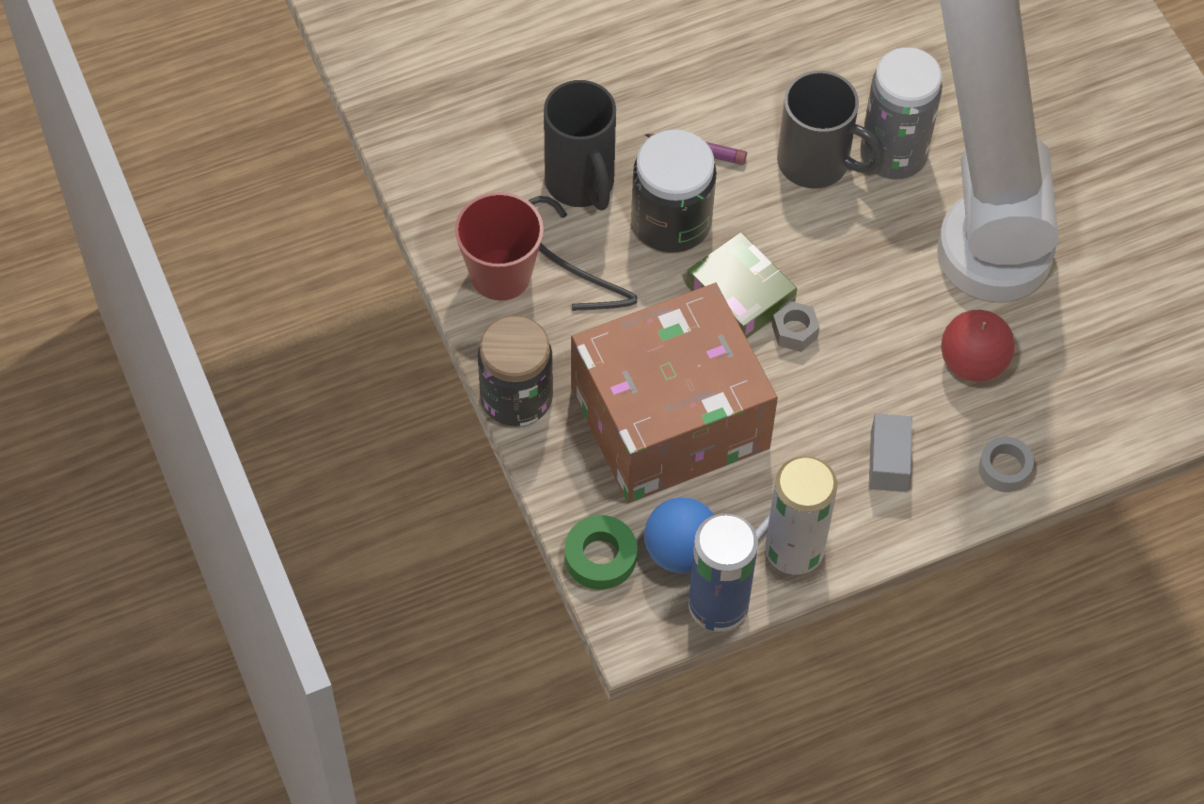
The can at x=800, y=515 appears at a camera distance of 2.14 metres.
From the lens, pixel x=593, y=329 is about 2.25 metres away.
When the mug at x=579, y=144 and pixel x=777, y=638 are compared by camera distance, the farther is pixel x=777, y=638.
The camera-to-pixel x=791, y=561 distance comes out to 2.22 metres.
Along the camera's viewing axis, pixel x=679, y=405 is 2.22 metres out.
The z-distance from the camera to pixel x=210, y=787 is 3.04 metres.
